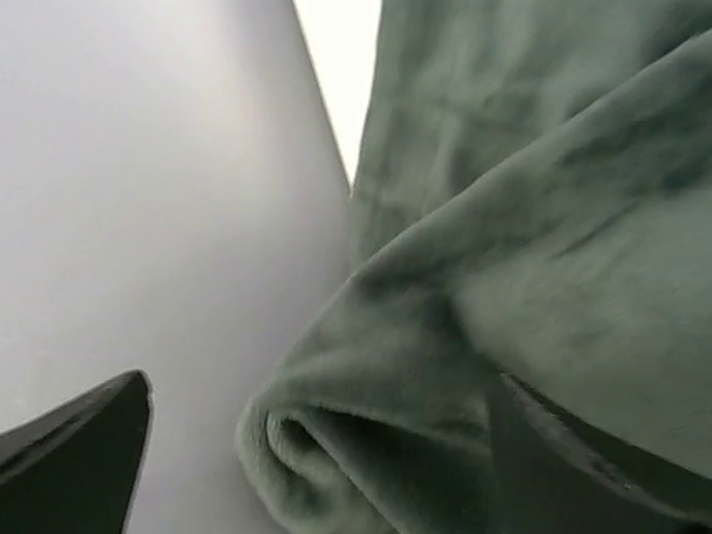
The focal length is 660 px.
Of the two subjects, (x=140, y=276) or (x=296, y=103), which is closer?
(x=140, y=276)

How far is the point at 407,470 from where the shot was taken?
0.835ft

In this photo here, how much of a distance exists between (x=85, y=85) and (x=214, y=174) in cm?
7.0

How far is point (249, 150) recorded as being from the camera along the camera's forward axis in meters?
0.348

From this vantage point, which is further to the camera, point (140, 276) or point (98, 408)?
point (140, 276)

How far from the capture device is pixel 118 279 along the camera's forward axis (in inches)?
10.58

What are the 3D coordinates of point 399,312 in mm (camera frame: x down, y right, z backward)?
(18, 17, -253)

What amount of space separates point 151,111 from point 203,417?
0.147 metres

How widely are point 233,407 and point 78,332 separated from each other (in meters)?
0.073

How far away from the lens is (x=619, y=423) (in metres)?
0.210

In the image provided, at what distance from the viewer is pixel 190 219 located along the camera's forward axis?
305 mm

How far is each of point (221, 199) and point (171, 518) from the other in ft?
0.496

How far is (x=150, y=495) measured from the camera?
24.3 centimetres

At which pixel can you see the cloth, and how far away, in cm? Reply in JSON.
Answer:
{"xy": [362, 475], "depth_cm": 25.0}

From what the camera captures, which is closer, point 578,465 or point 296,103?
point 578,465

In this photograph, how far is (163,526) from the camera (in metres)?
0.242

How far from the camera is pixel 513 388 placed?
13.3 centimetres

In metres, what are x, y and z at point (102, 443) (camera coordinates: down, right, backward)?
(0.033, -0.047, -0.118)
